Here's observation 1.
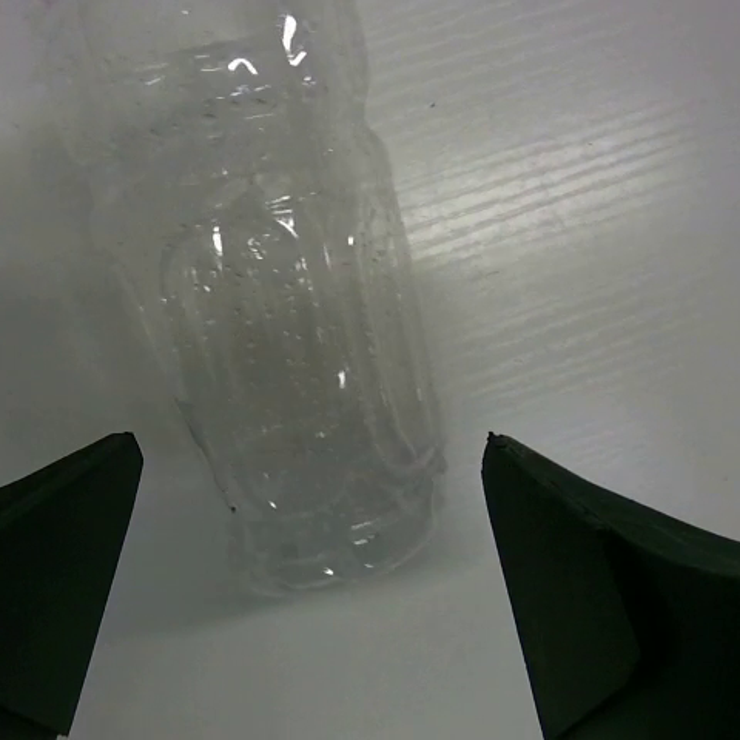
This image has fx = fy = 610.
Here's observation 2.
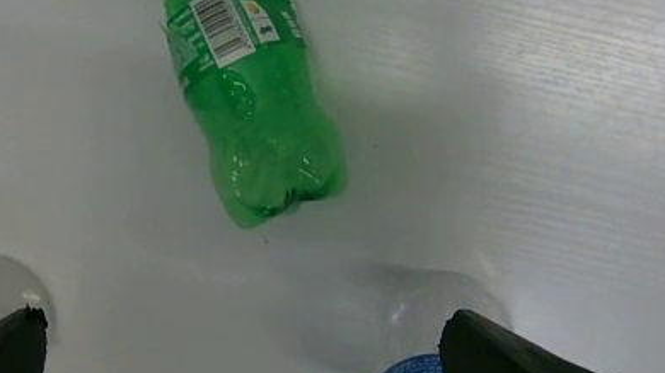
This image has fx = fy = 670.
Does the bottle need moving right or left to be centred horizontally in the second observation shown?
Right

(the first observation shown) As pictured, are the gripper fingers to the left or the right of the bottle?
Right

